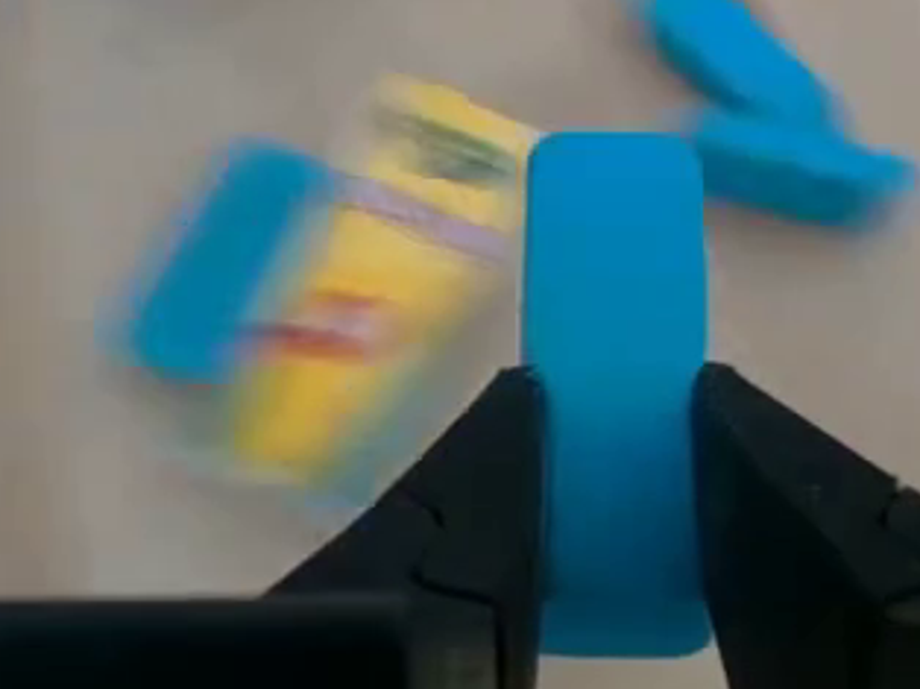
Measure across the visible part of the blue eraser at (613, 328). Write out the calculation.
Physical size ≈ 5.7 cm
Edge pixels: (612, 136), (616, 655)
Size in pixels = √((616 - 612)² + (655 - 136)²) = 519 px
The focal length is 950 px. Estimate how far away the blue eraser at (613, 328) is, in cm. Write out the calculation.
Distance = focal length · physical size / size in pixels = 950 · 5.7 / 519 = 10.4 cm
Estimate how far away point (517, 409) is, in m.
0.091
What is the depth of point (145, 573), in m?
0.174
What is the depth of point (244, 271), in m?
0.191
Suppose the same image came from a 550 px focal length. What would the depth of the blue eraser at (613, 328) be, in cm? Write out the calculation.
Distance = focal length · physical size / size in pixels = 550 · 5.7 / 519 = 6.0 cm
